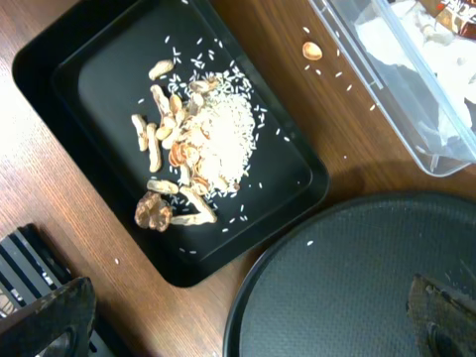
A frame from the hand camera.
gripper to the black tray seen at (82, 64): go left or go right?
left
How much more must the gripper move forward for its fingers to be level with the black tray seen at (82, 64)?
0.273 meters
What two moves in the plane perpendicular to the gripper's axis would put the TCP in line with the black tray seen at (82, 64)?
left 0.176 meters and up 0.034 meters
